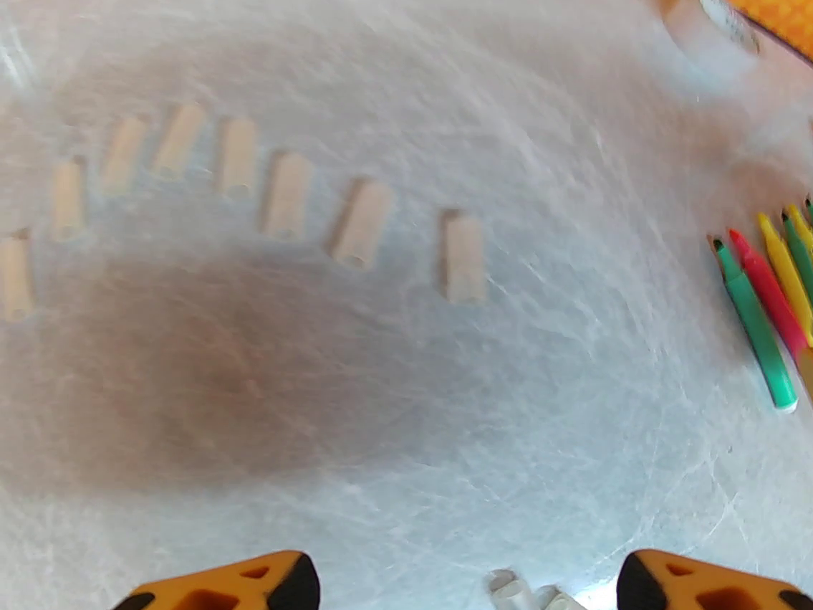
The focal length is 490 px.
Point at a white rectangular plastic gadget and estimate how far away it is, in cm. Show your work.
Location: (354, 249)
Edges: (344, 217), (383, 230)
Apparent size = √((383 - 344)² + (230 - 217)²) = 41 px
Actual size ≈ 1.8 cm
Depth = focal length × actual size / apparent size = 490 × 1.8 / 41 = 21.5 cm
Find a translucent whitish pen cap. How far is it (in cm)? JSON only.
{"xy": [513, 601], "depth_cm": 18.3}
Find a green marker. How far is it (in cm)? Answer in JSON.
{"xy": [740, 289], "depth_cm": 25.3}
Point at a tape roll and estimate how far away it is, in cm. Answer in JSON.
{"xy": [708, 29], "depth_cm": 28.3}
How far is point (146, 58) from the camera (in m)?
0.181
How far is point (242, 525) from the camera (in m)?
0.160
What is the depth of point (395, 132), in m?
0.214
